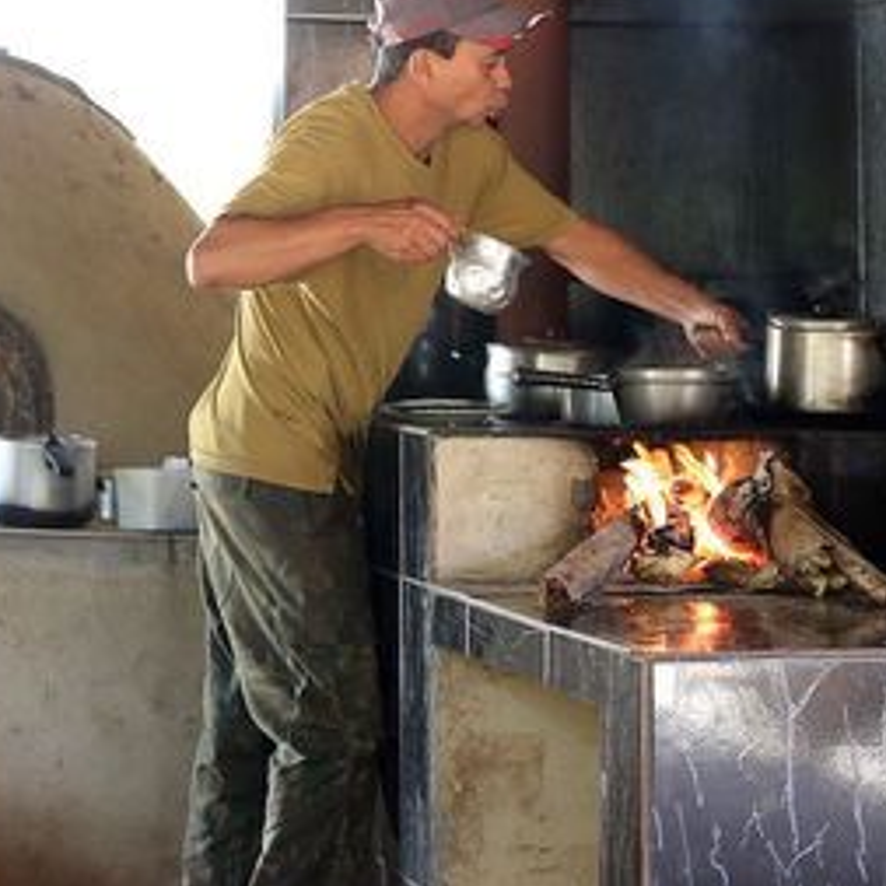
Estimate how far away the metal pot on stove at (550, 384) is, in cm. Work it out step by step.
Endpoints: (483, 384), (613, 390)
True size ~ 28.1 cm
Apparent size = sqrt((613 - 483)**2 + (390 - 384)**2) = 130 px
Focal length ~ 3140 px
Depth = focal length * true size / apparent size = 3140 * 28.1 / 130 = 678.7 cm
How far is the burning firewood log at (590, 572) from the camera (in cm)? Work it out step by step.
Endpoints: (541, 605), (639, 531)
True size ~ 23.6 cm
Apparent size = sqrt((639 - 541)**2 + (605 - 531)**2) = 123 px
Depth = focal length * true size / apparent size = 3140 * 23.6 / 123 = 602.5 cm
